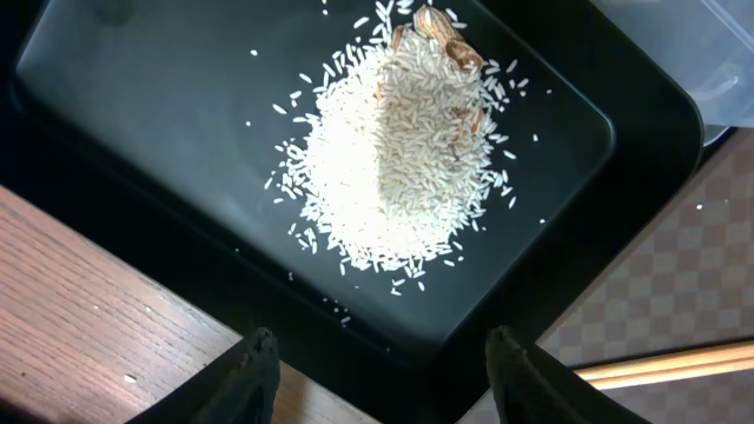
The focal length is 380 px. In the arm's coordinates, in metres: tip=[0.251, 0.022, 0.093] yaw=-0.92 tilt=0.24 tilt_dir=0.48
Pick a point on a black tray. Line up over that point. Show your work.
Black tray: at (143, 78)
Going straight down, the gripper lands at: (370, 235)
Error right in the picture ≈ -0.106 m
Error up in the picture ≈ 0.076 m
Picture right, in the arm's axes = (cos(yaw), sin(yaw)) = (cos(-0.92), sin(-0.92)) = (0.606, -0.796)
Picture up, in the arm's axes = (-sin(yaw), cos(yaw)) = (0.796, 0.606)
Move = error right × picture right + error up × picture up = -0.106 × (0.606, -0.796) + 0.076 × (0.796, 0.606) = (-0.004, 0.130) m
Target = tip + move = (0.251, 0.022) + (-0.004, 0.130) = (0.247, 0.152) m
Distance to move = √((-0.004)² + 0.130²) = 0.130 m
Lined up before the move (within 0.02 m)? 0.130 ≥ 0.02, so no
